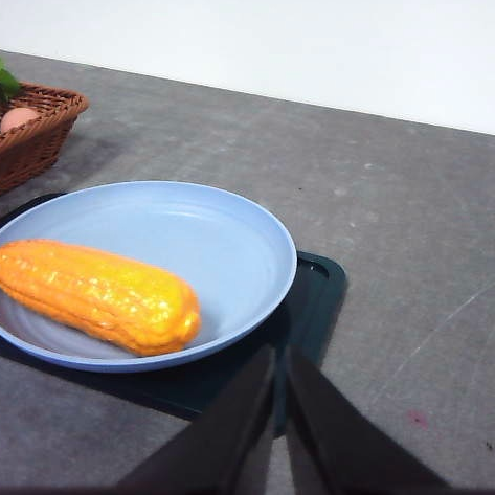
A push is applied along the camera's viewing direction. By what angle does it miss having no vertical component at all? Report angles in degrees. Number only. 34
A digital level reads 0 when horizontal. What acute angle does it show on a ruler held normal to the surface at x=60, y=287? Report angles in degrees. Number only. 42
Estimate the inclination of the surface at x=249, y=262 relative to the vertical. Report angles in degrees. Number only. 73
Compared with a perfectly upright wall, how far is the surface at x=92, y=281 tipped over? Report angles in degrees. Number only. 63
